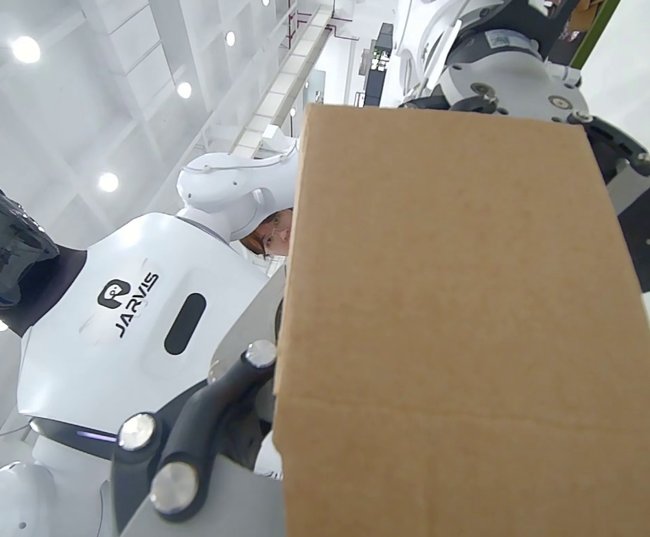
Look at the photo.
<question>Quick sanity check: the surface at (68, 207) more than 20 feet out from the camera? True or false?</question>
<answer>False.</answer>
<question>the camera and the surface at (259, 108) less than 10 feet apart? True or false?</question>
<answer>False.</answer>
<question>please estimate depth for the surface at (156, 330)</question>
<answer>The camera is 1.1 feet from the surface at (156, 330).</answer>
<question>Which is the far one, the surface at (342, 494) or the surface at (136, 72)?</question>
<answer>The surface at (136, 72), it's more distant.</answer>
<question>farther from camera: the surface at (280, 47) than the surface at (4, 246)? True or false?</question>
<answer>True.</answer>
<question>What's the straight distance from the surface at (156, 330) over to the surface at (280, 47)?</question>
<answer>approx 25.0 feet</answer>
